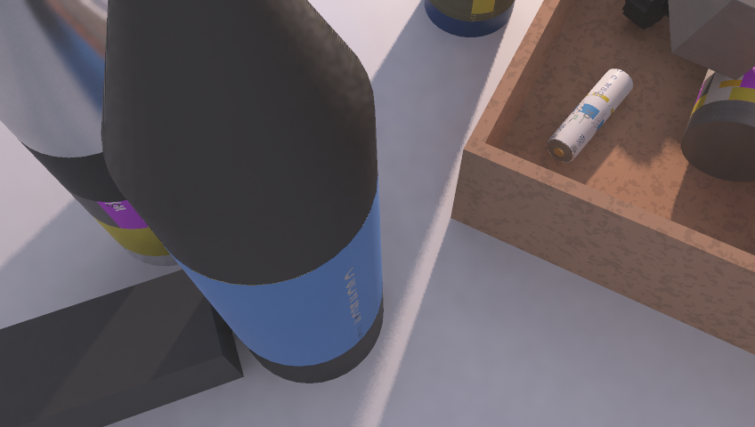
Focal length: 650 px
(1) How far apart are the battery at pixel (589, 116) and the surface at (434, 1) in real space, point to point?
Solution: The actual distance between the battery at pixel (589, 116) and the surface at (434, 1) is close to 12.5 centimeters.
(2) Under 20 centimeters from the camera, the battery at pixel (589, 116)? Answer yes or no.
Solution: No.
(3) Give me the range from the camera to the surface at (434, 1).
Solution: The surface at (434, 1) has a depth from the camera of 41.7 centimeters.
(4) Depth reading at the surface at (753, 305)?
Solution: The depth of the surface at (753, 305) is 29.6 centimeters.
(5) How far from the camera would you say the surface at (659, 212) is?
Solution: Seen from the camera, the surface at (659, 212) lies at a depth of 36.7 centimeters.
(6) So which is further, the surface at (515, 194) or the surface at (629, 36)?
Solution: Of the surface at (515, 194) and the surface at (629, 36), the more distant from the viewpoint is the surface at (629, 36).
(7) Order the surface at (693, 315) and the surface at (79, 183) by distance to the camera: which is closest?
Solution: When the surface at (693, 315) and the surface at (79, 183) are compared by distance to the camera, the closer is the surface at (79, 183).
